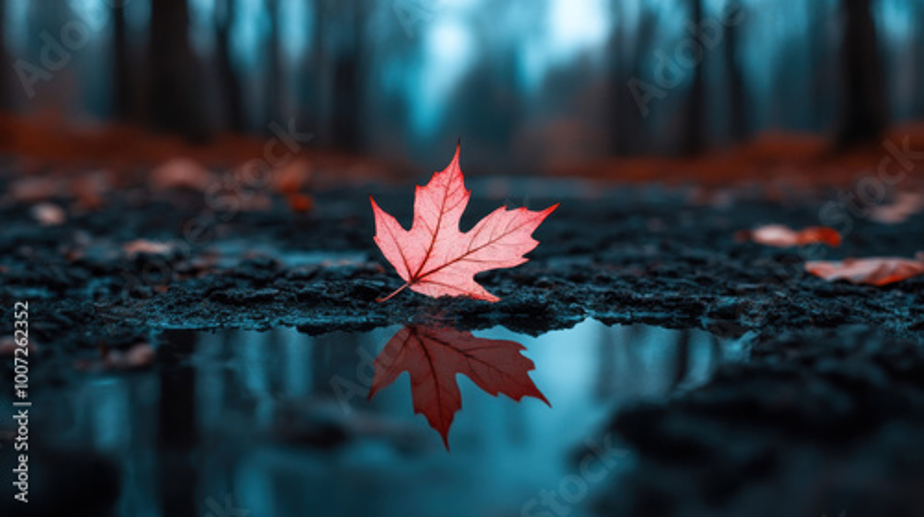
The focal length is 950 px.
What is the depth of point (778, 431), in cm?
26.7
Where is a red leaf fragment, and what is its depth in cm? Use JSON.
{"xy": [449, 246], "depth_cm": 40.3}
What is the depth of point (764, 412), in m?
0.275
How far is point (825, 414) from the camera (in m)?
0.271
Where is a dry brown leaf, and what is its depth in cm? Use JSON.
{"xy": [791, 237], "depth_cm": 66.0}
